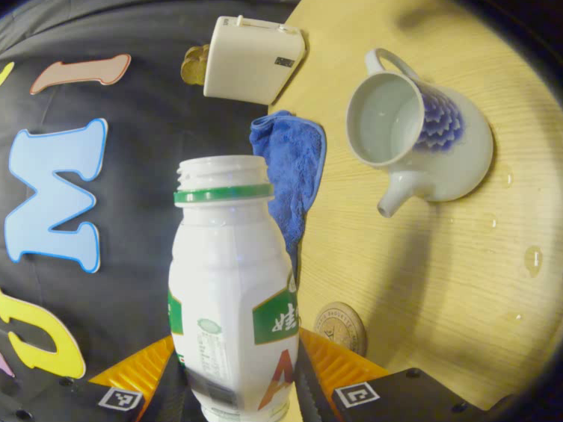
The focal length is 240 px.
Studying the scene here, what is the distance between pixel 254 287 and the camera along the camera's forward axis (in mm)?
80

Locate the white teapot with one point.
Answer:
(412, 135)

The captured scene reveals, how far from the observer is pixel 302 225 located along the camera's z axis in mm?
366

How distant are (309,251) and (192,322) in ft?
0.946

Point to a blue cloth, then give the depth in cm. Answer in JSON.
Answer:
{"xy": [292, 164], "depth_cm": 38.6}

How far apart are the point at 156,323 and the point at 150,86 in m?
0.611

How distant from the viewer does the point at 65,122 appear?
0.329m

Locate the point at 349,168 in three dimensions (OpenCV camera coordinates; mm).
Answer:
(87, -61, 287)

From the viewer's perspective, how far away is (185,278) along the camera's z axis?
0.262 feet

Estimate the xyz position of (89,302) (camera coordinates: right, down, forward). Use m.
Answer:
(-0.400, 0.221, 0.343)

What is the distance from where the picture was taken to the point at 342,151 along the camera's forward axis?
302mm

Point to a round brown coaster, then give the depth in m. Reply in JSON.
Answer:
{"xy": [341, 326], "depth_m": 0.254}

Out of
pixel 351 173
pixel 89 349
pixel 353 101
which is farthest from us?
pixel 89 349

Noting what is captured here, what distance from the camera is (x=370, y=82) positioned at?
107mm

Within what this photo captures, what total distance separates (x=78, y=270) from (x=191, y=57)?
538 mm

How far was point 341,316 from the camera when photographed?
0.259 metres

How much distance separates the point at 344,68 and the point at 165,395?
1.391ft

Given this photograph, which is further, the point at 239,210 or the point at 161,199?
the point at 161,199

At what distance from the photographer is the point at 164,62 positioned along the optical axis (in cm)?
41.2

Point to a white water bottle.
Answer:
[229, 276]

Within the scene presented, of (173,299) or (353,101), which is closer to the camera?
(173,299)
